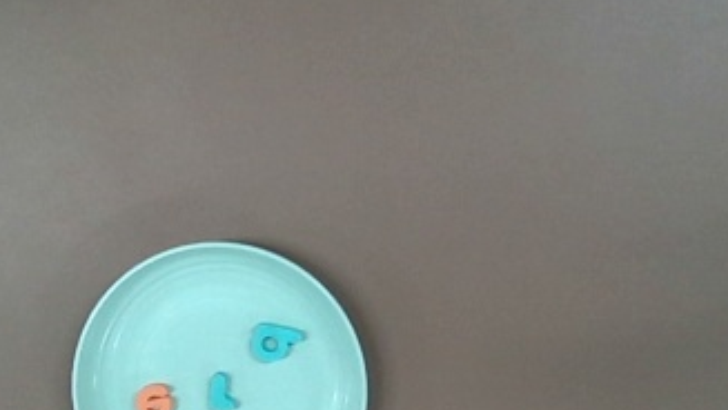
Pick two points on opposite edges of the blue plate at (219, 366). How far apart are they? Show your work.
Real size ≈ 19.8 cm
Edges: (74, 388), (366, 388)
Apparent size = 366 − 74 = 292 px
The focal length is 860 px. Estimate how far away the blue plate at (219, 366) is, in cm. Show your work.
Depth = focal length × real size ÷ apparent size = 860 × 19.8 ÷ 292 = 58.3 cm
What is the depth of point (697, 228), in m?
0.570
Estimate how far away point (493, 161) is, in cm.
57.7
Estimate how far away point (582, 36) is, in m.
0.567
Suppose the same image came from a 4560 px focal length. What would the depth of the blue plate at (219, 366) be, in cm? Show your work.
Depth = focal length × real size ÷ apparent size = 4560 × 19.8 ÷ 292 = 309.2 cm
